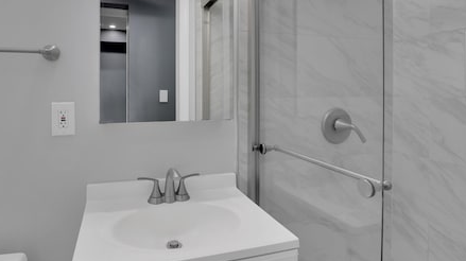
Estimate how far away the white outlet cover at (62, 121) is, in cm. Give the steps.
Edges: (63, 102), (63, 136)
Actual size ≈ 12.4 cm
Apparent size = 136 - 102 = 34 px
Focal length ≈ 310 px
Depth = focal length * actual size / apparent size = 310 * 12.4 / 34 = 113.1 cm
